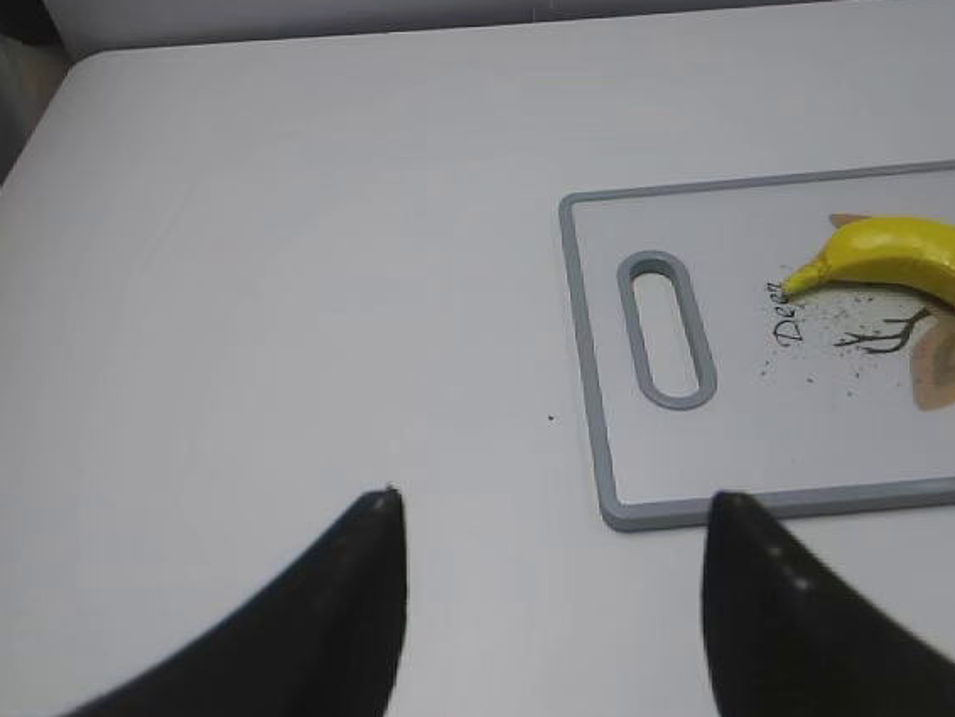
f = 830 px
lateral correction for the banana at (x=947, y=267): right
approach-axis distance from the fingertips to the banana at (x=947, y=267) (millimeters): 313
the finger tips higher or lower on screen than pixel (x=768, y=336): lower
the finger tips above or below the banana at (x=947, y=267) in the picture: below
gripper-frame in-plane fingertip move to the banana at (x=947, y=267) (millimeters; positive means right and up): [205, -45]
